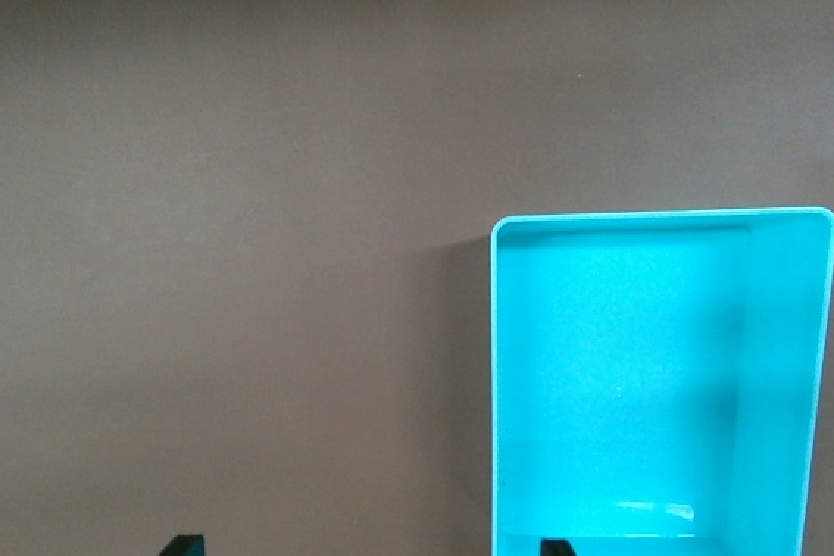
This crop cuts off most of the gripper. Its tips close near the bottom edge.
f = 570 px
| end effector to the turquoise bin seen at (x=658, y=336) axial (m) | 0.354 |
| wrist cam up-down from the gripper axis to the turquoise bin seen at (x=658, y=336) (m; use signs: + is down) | -0.027 |
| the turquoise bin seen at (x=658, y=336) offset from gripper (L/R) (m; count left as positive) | -0.234 |
